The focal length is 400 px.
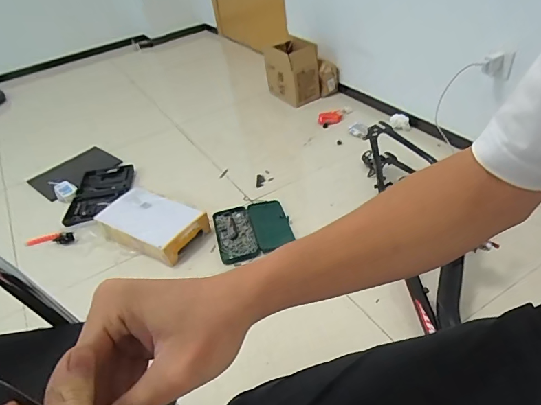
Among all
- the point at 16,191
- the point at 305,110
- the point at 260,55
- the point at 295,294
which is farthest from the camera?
the point at 260,55

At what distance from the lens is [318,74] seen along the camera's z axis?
1980 mm

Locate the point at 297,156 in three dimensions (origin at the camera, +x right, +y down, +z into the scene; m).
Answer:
(0.115, -0.187, 1.681)

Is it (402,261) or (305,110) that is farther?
(305,110)

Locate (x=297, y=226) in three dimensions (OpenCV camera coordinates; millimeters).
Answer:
(92, 83, 1327)

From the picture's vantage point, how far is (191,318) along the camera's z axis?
0.221 m

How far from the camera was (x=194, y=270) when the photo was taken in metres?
1.224

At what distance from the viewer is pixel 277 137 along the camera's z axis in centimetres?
184.0

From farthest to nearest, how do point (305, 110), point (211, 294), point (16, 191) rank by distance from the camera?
point (305, 110)
point (16, 191)
point (211, 294)

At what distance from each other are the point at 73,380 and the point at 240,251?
1.062 m

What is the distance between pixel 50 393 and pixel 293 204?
1.269m

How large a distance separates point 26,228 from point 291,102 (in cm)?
127.2

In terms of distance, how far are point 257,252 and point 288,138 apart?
742 millimetres

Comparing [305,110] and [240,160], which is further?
[305,110]

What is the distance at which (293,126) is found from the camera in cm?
192.9

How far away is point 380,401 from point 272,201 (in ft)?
3.633

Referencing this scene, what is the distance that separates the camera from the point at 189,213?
53.81 inches

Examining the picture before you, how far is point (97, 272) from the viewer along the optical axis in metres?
1.350

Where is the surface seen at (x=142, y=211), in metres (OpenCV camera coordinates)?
(-0.424, 0.034, 1.350)

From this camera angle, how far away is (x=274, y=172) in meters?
1.586

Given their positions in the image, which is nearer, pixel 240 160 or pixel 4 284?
pixel 4 284

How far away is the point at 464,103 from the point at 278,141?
76.9cm

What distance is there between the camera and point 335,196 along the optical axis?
144.1 centimetres
